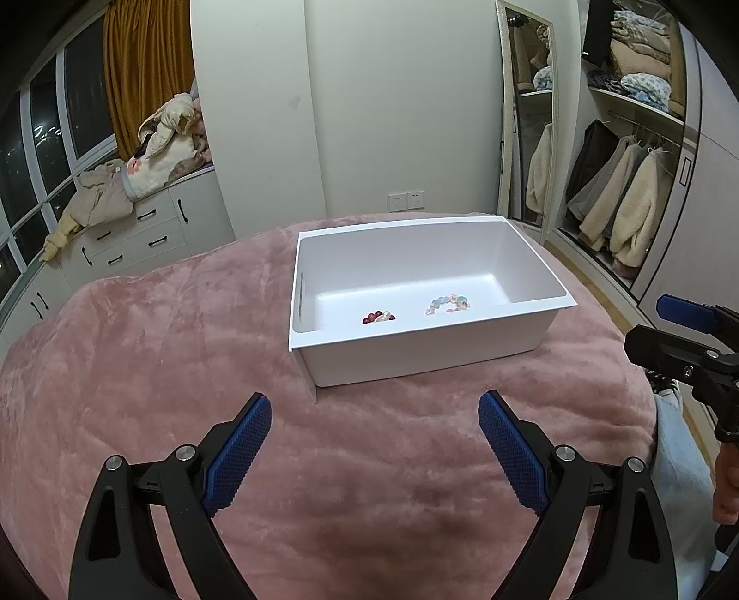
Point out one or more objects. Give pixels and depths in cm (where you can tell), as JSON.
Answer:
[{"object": "dark red bead bracelet", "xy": [377, 317]}, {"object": "pink bed", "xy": [139, 369], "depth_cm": 31.7}, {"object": "pastel pink-and-blue bead bracelet", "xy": [447, 304]}]

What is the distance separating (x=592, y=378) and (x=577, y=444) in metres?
0.089

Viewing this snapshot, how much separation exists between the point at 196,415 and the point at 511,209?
224.9 cm

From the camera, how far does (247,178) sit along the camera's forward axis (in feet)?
2.845

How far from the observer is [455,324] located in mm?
232

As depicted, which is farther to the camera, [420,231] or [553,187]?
[553,187]

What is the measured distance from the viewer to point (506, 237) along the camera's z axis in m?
0.358

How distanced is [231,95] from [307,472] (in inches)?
41.04

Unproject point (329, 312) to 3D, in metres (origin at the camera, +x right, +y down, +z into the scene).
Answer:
(-0.058, -0.009, 0.387)

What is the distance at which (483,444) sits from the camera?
25.2 centimetres

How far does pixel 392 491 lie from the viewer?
0.229m

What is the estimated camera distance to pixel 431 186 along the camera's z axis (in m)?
1.207

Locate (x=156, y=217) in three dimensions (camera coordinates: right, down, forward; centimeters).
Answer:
(-110.8, -52.2, 108.1)

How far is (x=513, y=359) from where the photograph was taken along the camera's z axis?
0.313m

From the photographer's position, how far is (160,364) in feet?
1.070

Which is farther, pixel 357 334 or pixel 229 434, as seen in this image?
pixel 357 334

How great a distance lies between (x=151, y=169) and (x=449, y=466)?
1548 millimetres

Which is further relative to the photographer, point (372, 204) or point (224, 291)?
point (372, 204)
